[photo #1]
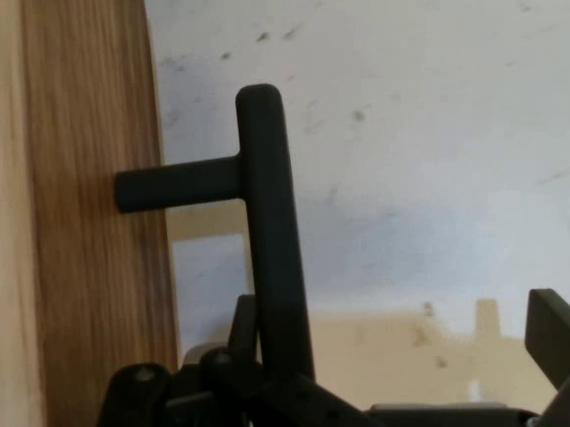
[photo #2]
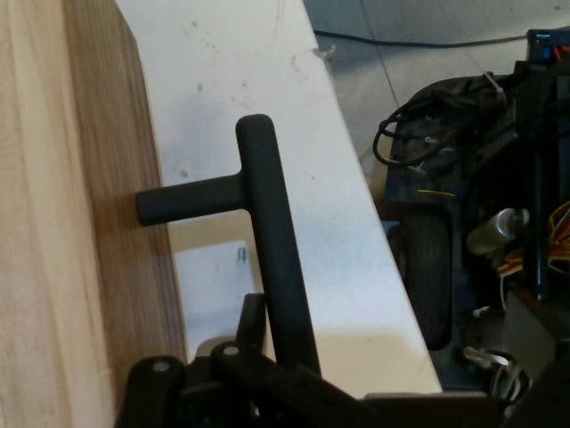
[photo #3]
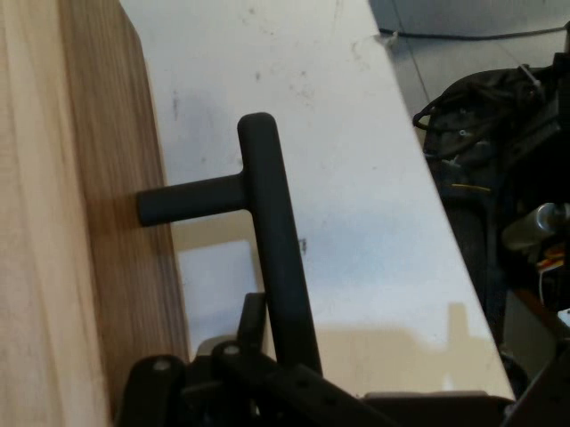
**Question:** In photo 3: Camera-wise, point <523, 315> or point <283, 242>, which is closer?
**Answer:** Point <523, 315>

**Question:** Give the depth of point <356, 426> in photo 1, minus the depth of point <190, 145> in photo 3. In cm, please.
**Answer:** -17.0 cm

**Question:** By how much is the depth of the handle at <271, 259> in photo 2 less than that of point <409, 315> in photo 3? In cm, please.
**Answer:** 6.6 cm

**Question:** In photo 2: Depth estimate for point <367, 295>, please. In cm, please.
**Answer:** 25.5 cm

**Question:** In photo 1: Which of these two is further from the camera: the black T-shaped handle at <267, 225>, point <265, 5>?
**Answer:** Point <265, 5>

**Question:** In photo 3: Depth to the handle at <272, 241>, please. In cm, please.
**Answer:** 18.1 cm

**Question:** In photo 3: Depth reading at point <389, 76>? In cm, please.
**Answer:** 26.7 cm

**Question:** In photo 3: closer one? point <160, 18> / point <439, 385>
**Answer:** Point <439, 385>

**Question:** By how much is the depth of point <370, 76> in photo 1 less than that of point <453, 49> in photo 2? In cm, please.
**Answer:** 60.5 cm

